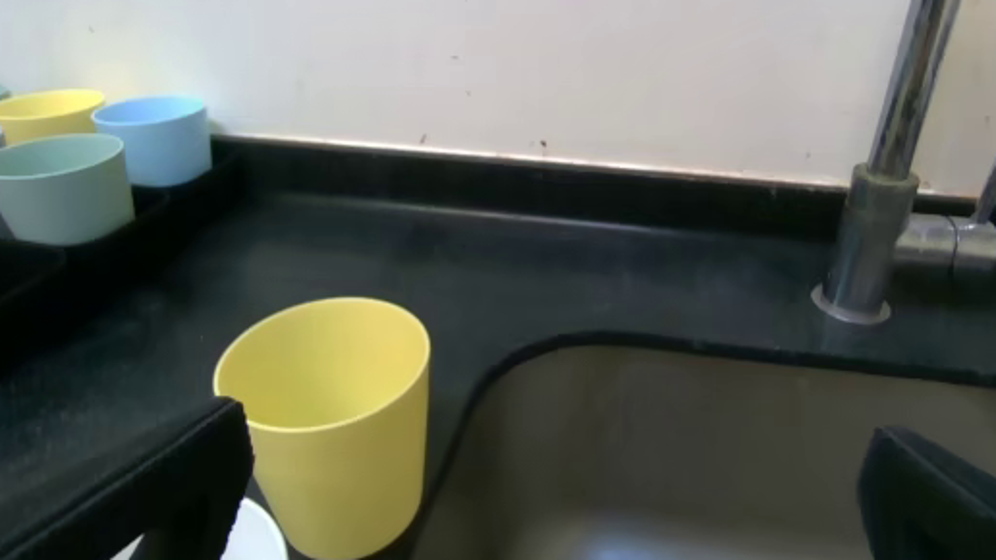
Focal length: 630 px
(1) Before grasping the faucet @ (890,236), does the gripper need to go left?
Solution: Nope
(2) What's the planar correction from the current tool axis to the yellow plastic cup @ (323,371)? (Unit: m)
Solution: The gripper should go 0.101 metres to the left and 0.106 metres down.
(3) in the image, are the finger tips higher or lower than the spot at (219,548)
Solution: The finger tips are higher in the image.
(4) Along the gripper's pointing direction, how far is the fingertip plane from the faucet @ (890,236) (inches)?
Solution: Looks like 10.1 inches.
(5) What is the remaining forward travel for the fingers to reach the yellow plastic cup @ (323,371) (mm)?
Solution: About 135 millimetres, forward only.
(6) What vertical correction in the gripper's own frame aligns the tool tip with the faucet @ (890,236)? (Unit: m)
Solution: In the tool frame, the vertical correction needed to align with the faucet @ (890,236) is 0.105 metres down.
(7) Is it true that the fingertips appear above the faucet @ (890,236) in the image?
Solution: Nope.
